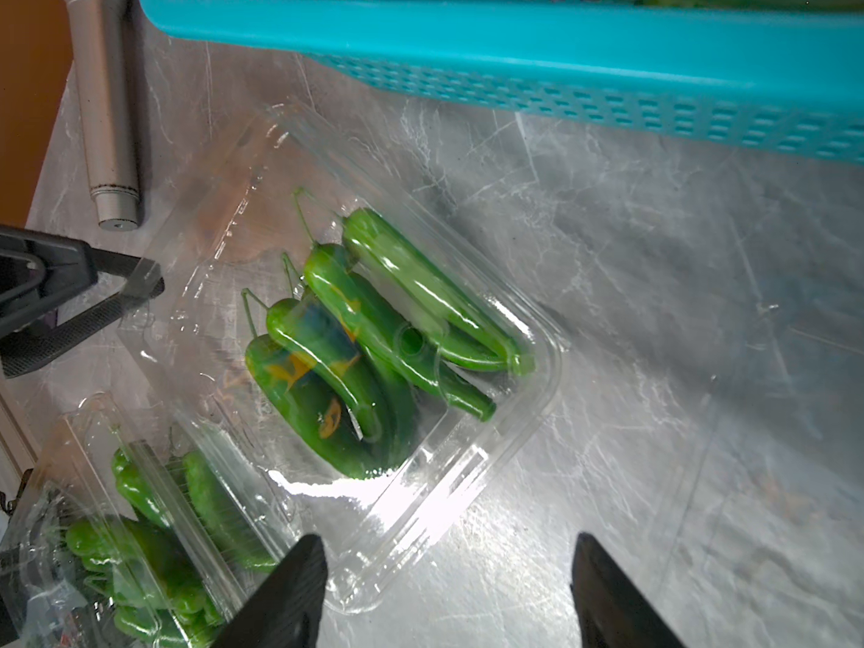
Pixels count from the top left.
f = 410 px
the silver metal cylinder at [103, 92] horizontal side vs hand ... left
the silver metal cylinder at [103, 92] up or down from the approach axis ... up
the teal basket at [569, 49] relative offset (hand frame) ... 0.025 meters to the right, 0.097 meters up, 0.037 meters forward
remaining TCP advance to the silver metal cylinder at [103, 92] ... 0.303 meters
